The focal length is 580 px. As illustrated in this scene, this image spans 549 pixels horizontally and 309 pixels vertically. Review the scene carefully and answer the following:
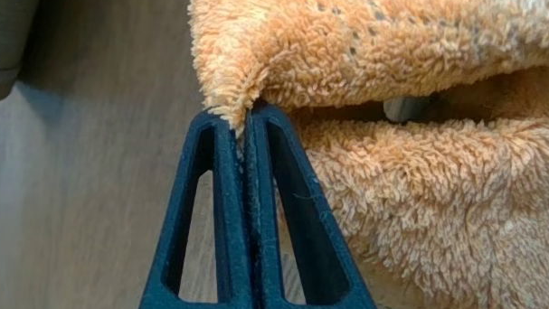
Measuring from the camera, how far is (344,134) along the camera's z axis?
13.8cm

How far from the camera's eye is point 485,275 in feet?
0.497

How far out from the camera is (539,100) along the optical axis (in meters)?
0.150

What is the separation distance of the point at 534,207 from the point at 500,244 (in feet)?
0.041

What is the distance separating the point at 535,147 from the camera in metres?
0.148

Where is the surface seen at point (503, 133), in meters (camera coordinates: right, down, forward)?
(0.053, -0.005, 0.147)

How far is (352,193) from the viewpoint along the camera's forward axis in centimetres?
13.3

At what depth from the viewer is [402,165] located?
138mm

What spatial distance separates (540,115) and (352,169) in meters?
0.050

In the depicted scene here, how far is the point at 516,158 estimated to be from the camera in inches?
5.76

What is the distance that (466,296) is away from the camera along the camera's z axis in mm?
151

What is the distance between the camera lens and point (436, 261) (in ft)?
0.477

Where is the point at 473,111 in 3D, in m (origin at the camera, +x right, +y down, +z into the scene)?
(0.048, -0.011, 0.152)

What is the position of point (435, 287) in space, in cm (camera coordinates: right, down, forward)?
(3.8, 3.2, 14.8)
